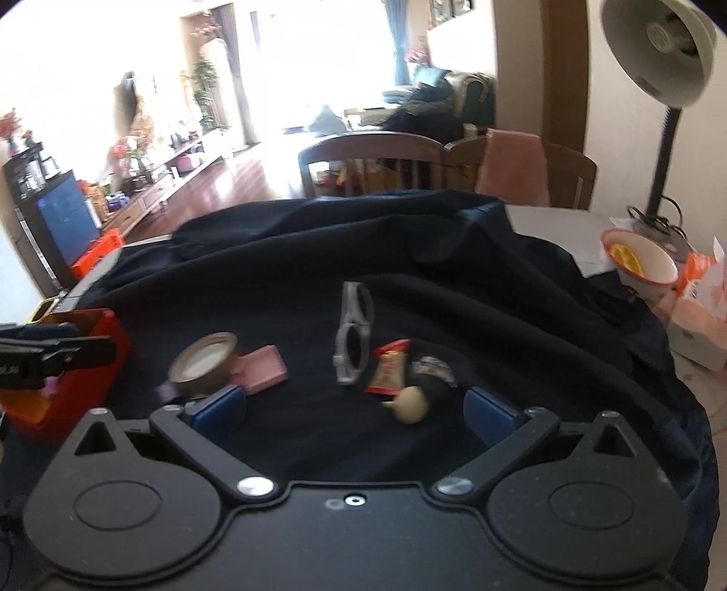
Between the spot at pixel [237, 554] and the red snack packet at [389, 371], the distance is 25.7 centimeters.
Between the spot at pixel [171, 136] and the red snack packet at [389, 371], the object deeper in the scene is the spot at pixel [171, 136].
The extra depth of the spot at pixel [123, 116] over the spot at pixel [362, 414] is 208.0 centimeters.
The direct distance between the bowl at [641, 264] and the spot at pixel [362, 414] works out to 38.1 centimeters.
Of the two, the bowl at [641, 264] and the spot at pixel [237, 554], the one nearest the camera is the spot at pixel [237, 554].
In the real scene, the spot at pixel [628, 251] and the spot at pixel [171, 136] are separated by 410.6 centimeters, point to point.
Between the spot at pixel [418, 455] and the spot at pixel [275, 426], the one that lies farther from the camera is the spot at pixel [275, 426].
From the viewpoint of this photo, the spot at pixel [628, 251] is 32.3 centimeters away.
